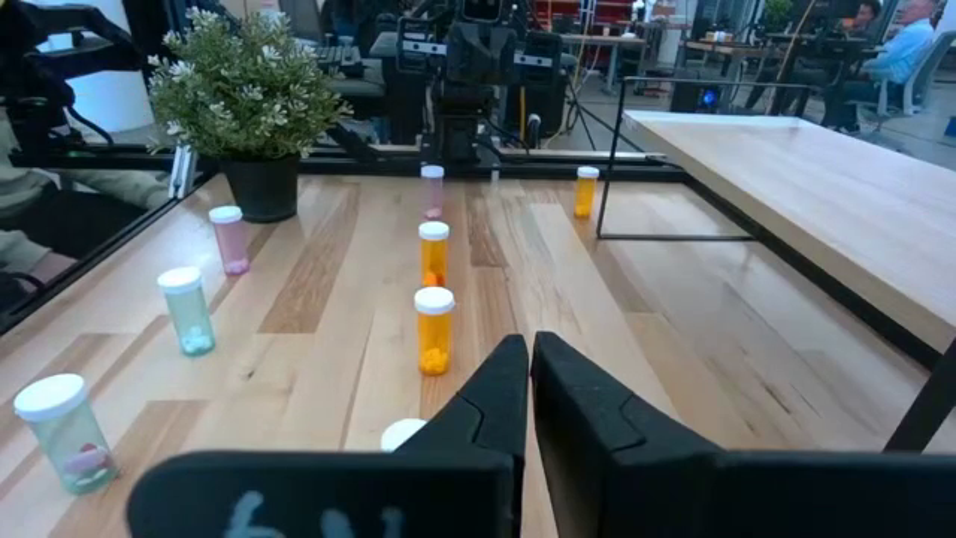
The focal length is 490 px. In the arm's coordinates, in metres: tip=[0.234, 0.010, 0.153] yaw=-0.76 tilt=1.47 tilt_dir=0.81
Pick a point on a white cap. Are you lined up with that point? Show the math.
White cap: pixel (51, 396)
Spot straight below the gripper: below the image
Offset right in the image ≈ -0.218 m
Offset up in the image ≈ 0.089 m
Image right, in the arm's axes = (cos(yaw), sin(yaw)) = (cos(-0.76), sin(-0.76)) = (0.725, -0.689)
Image up, in the arm's axes = (-sin(yaw), cos(yaw)) = (0.689, 0.725)
Move = offset right × image right + offset up × image up = -0.218 × (0.725, -0.689) + 0.089 × (0.689, 0.725) = (-0.097, 0.215) m
Target = tip + move = (0.234, 0.010) + (-0.097, 0.215) = (0.137, 0.225) m
Length of the move = √((-0.097)² + 0.215²) = 0.236 m
Lined up (within 0.02 m)? 0.236 ≥ 0.02, so no
